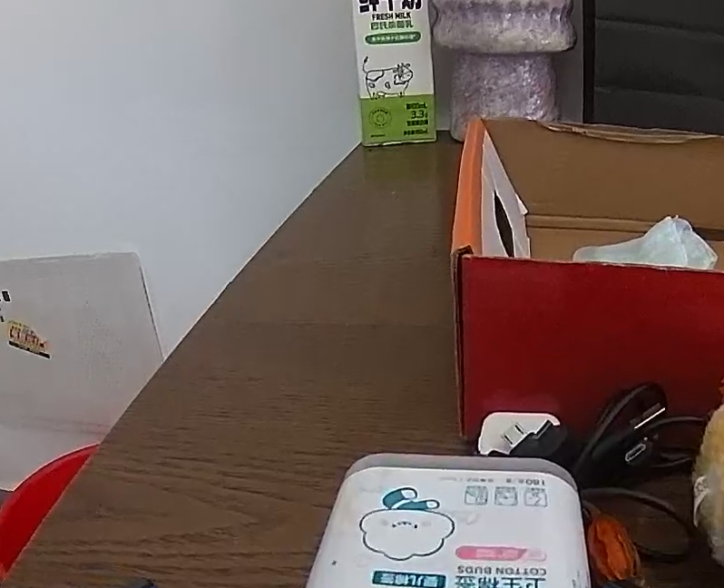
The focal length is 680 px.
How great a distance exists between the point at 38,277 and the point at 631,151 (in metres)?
0.88

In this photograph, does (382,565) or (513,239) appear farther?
(513,239)

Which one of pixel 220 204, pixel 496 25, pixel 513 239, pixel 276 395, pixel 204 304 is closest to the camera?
pixel 276 395

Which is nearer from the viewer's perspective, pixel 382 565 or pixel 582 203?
pixel 382 565

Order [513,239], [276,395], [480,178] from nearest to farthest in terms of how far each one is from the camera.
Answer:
[276,395] → [480,178] → [513,239]

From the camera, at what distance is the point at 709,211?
397mm

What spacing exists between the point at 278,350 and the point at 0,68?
0.79m

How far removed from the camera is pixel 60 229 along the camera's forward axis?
928 mm

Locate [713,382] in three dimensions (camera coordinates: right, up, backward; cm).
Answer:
(11.7, -2.6, -20.3)

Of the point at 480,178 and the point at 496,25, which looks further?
the point at 496,25

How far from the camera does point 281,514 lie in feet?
0.70

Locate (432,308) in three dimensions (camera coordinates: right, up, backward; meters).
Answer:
(0.035, -0.007, -0.337)

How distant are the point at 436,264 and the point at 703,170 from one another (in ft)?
0.60

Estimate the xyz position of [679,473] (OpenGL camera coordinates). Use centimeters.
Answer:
(10.9, -5.8, -20.8)

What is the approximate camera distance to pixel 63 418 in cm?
109.8

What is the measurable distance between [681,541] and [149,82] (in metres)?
0.80

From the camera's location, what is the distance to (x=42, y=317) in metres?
1.01

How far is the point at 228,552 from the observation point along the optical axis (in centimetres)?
19.9

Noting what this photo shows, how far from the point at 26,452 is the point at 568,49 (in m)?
1.15

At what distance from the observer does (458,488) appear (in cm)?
13.6

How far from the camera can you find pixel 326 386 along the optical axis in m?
0.28

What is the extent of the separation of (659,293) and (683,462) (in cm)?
6.3

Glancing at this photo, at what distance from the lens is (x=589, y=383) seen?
0.21m
